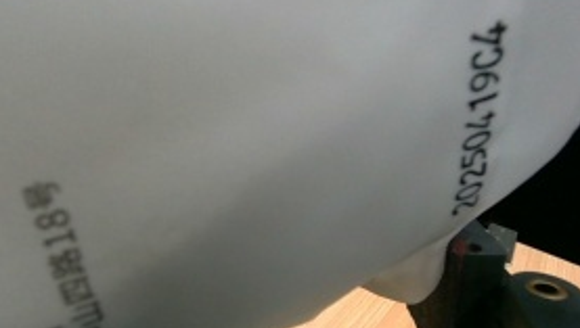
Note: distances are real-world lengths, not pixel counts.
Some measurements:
distance from the spot at pixel (377, 322) to the spot at pixel (558, 270) is roughly 16 centimeters
distance from the spot at pixel (361, 322) to the spot at pixel (384, 306) is roughly 2 centimeters
Between the spot at pixel (384, 306) and the spot at pixel (558, 270), the one lying at greater depth is the spot at pixel (558, 270).
From the viewpoint of this photo, the spot at pixel (377, 322) is 26 centimeters away.
By my estimate, the spot at pixel (361, 322) is 26 centimeters from the camera.
